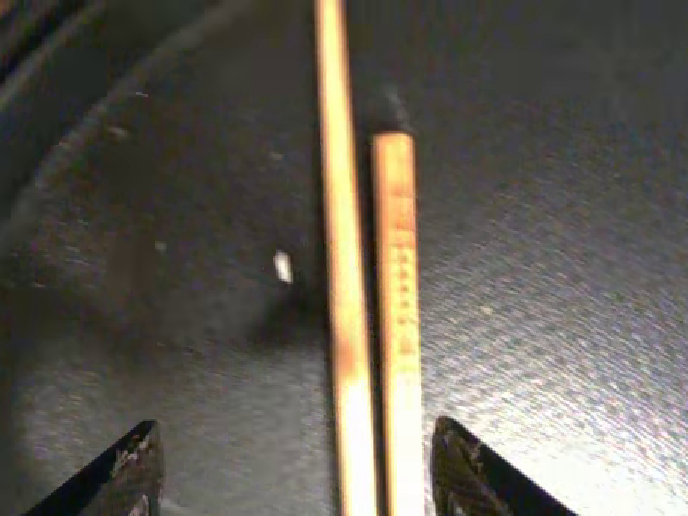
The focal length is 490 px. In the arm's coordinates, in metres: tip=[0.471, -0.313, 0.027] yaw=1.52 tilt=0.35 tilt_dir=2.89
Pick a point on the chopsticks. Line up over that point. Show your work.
Chopsticks: at (341, 304)
Where the gripper would land: (290, 396)
Error right in the picture ≈ 0.011 m
Error up in the picture ≈ 0.025 m
Picture right, in the arm's axes = (cos(yaw), sin(yaw)) = (cos(1.52), sin(1.52)) = (0.051, 0.999)
Picture up, in the arm's axes = (-sin(yaw), cos(yaw)) = (-0.999, 0.051)
Move = error right * picture right + error up * picture up = 0.011 * (0.051, 0.999) + 0.025 * (-0.999, 0.051) = (-0.024, 0.012) m
New position = tip + move = (0.471, -0.313) + (-0.024, 0.012) = (0.447, -0.301) m
Length of the move = sqrt((-0.024)^2 + 0.012^2) = 0.027 m
Lined up before moving (within 0.02 m)? 0.027 >= 0.02, so no
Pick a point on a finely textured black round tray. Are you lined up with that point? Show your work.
Finely textured black round tray: at (602, 272)
Where the gripper would land: (290, 396)
Error right in the picture ≈ 0.077 m
Error up in the picture ≈ 0.032 m
Picture right, in the arm's axes = (cos(yaw), sin(yaw)) = (cos(1.52), sin(1.52)) = (0.051, 0.999)
Picture up, in the arm's axes = (-sin(yaw), cos(yaw)) = (-0.999, 0.051)
Move = error right * picture right + error up * picture up = 0.077 * (0.051, 0.999) + 0.032 * (-0.999, 0.051) = (-0.028, 0.079) m
New position = tip + move = (0.471, -0.313) + (-0.028, 0.079) = (0.443, -0.234) m
Length of the move = sqrt((-0.028)^2 + 0.079^2) = 0.084 m
Lined up (within 0.02 m)? 0.084 >= 0.02, so no
